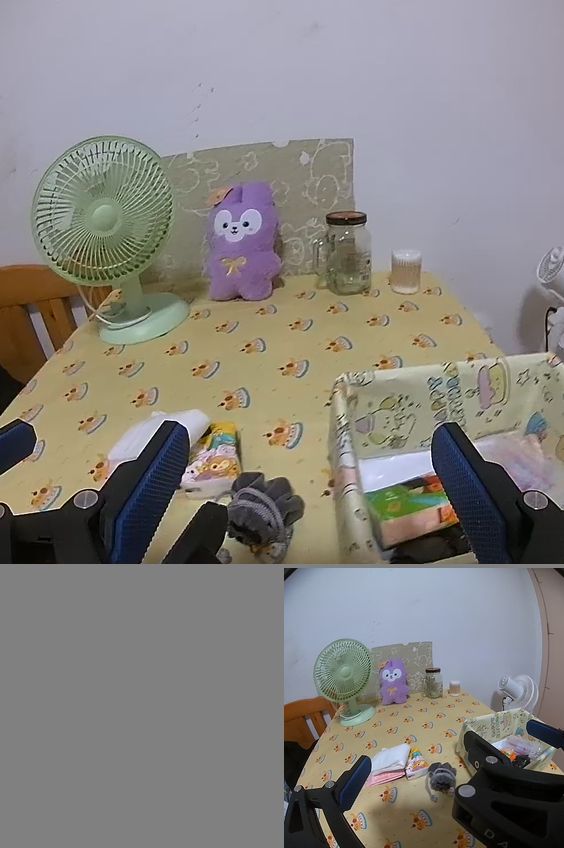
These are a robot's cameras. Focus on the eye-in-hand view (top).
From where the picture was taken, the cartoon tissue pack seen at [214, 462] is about 26cm away.
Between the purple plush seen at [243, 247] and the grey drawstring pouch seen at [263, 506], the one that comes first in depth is the grey drawstring pouch.
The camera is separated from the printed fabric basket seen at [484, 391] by 24cm.
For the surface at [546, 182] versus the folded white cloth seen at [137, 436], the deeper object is the surface at [546, 182].
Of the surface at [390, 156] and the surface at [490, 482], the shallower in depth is the surface at [490, 482].
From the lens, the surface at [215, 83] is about 62cm away.
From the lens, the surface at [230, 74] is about 61cm away.
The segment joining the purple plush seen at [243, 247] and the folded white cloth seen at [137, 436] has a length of 40cm.
